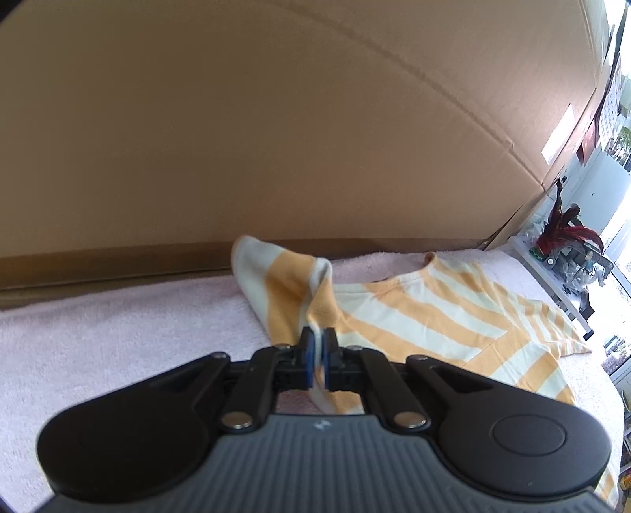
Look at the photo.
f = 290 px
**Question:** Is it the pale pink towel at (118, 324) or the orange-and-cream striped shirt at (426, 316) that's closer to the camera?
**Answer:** Pretty sure it's the pale pink towel.

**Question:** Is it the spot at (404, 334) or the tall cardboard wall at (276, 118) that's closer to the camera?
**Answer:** Pretty sure it's the tall cardboard wall at (276, 118).

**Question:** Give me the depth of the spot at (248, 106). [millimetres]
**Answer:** Maybe 120 mm.

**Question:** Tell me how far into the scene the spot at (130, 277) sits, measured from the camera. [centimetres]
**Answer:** Roughly 15.1 cm.

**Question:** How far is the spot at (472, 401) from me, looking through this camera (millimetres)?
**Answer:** It's 61 mm away.

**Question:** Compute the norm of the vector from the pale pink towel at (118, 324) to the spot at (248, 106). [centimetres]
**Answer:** Approximately 13.0 cm.

